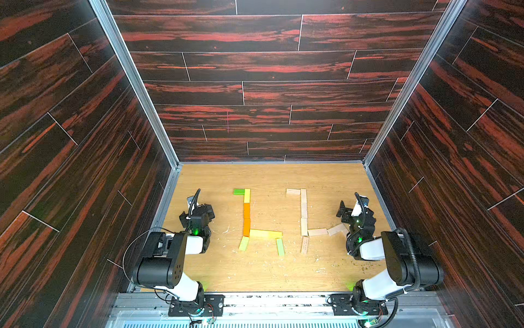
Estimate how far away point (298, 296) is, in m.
0.779
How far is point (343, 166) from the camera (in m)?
1.207
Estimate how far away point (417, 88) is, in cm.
86.2
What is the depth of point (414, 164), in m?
0.860
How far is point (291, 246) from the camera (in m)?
0.895
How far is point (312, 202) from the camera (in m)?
1.038
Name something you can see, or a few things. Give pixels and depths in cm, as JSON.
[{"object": "dark orange block", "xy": [246, 207], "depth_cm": 101.8}, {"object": "dark green block", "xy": [237, 192], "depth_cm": 108.3}, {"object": "yellow block small", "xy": [272, 235], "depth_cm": 92.8}, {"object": "natural wood block", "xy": [305, 242], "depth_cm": 89.5}, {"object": "orange block", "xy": [246, 222], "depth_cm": 96.2}, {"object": "natural wood block printed", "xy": [288, 191], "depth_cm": 107.0}]
